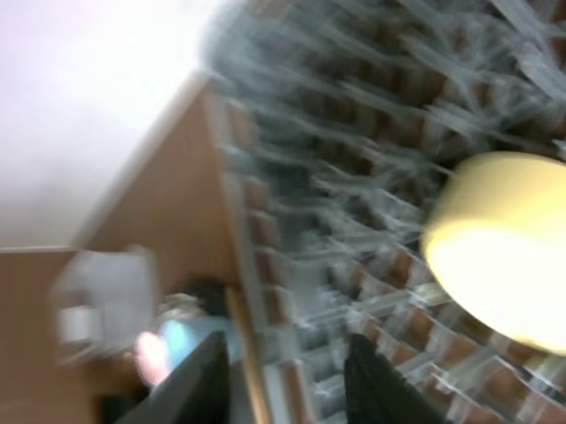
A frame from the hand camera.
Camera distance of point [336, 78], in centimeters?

Around 40.2 centimeters.

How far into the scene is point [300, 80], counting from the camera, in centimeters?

About 43.5 centimeters.

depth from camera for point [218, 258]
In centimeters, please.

I'd estimate 58.4 centimeters.

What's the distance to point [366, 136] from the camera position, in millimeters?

Roughly 378 millimeters.

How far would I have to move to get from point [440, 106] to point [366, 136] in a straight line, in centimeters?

About 7.7 centimeters.

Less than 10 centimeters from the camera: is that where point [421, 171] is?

No.

